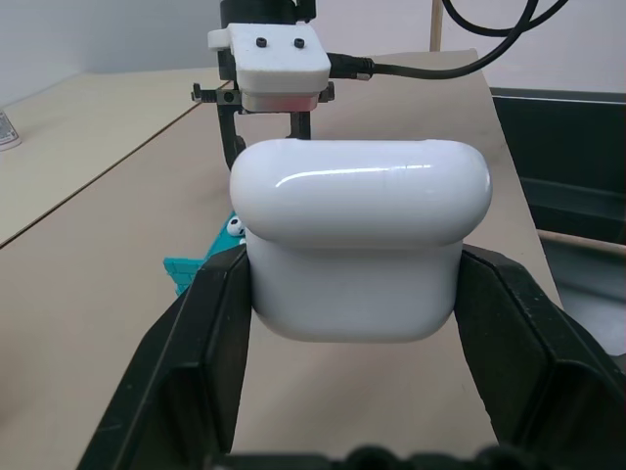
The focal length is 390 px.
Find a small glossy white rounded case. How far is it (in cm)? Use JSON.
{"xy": [357, 225], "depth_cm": 7.2}
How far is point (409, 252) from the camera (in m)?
0.083
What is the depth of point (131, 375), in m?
0.061
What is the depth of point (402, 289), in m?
0.086
